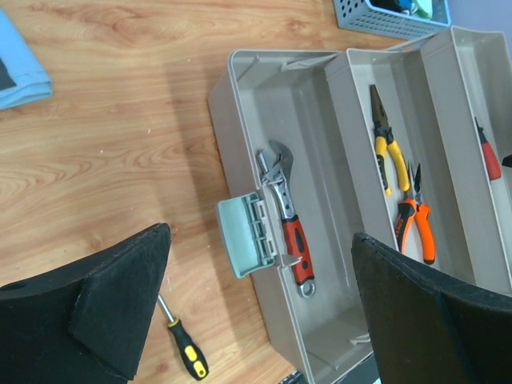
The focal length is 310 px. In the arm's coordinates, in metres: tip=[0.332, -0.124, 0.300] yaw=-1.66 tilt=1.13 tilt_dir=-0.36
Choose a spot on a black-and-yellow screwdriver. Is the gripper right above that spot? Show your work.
Black-and-yellow screwdriver: at (193, 358)
Where the gripper would land: (147, 242)
Offset right in the picture: about 0.064 m
Offset up in the picture: about -0.141 m
Picture right, in the arm's axes = (cos(yaw), sin(yaw)) = (cos(-1.66), sin(-1.66)) = (-0.089, -0.996)
Picture up, in the arm's axes = (-sin(yaw), cos(yaw)) = (0.996, -0.089)
Move = offset right * picture right + offset up * picture up = 0.064 * (-0.089, -0.996) + (-0.141) * (0.996, -0.089) = (-0.146, -0.051) m
Target = tip + move = (0.332, -0.124) + (-0.146, -0.051) = (0.186, -0.175) m
Length of the move = sqrt((-0.146)^2 + (-0.051)^2) = 0.155 m
Lined up (within 0.02 m)? 0.155 >= 0.02, so no
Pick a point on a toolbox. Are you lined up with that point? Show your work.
Toolbox: at (301, 99)
Where the gripper would land: (147, 242)
Offset right in the picture: about 0.231 m
Offset up in the picture: about 0.256 m
Picture right, in the arm's axes = (cos(yaw), sin(yaw)) = (cos(-1.66), sin(-1.66)) = (-0.089, -0.996)
Picture up, in the arm's axes = (-sin(yaw), cos(yaw)) = (0.996, -0.089)
Move = offset right * picture right + offset up * picture up = 0.231 * (-0.089, -0.996) + 0.256 * (0.996, -0.089) = (0.234, -0.253) m
Target = tip + move = (0.332, -0.124) + (0.234, -0.253) = (0.566, -0.377) m
Length of the move = sqrt(0.234^2 + (-0.253)^2) = 0.345 m
Lined up (within 0.02 m)? 0.345 >= 0.02, so no
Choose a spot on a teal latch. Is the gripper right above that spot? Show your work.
Teal latch: at (242, 218)
Where the gripper would land: (147, 242)
Offset right in the picture: about 0.087 m
Offset up in the picture: about 0.031 m
Picture right, in the arm's axes = (cos(yaw), sin(yaw)) = (cos(-1.66), sin(-1.66)) = (-0.089, -0.996)
Picture up, in the arm's axes = (-sin(yaw), cos(yaw)) = (0.996, -0.089)
Move = offset right * picture right + offset up * picture up = 0.087 * (-0.089, -0.996) + 0.031 * (0.996, -0.089) = (0.023, -0.089) m
Target = tip + move = (0.332, -0.124) + (0.023, -0.089) = (0.355, -0.213) m
Length of the move = sqrt(0.023^2 + (-0.089)^2) = 0.092 m
Lined up (within 0.02 m)? 0.092 >= 0.02, so no
